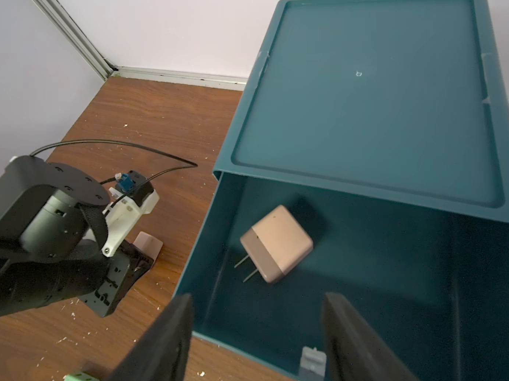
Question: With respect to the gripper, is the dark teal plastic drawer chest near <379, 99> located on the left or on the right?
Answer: Right!

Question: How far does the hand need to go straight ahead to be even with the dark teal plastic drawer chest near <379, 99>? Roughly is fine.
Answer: 0.13 m forward.

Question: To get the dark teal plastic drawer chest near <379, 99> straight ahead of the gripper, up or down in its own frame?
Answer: Up.

